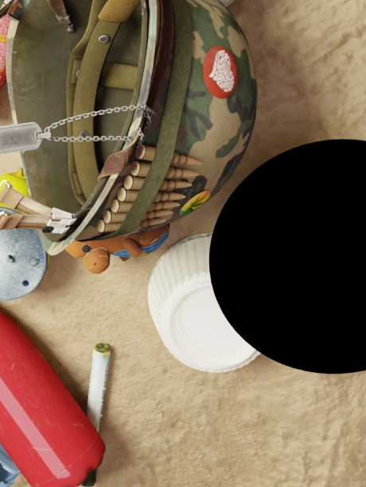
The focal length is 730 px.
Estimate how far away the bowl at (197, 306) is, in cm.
60.6
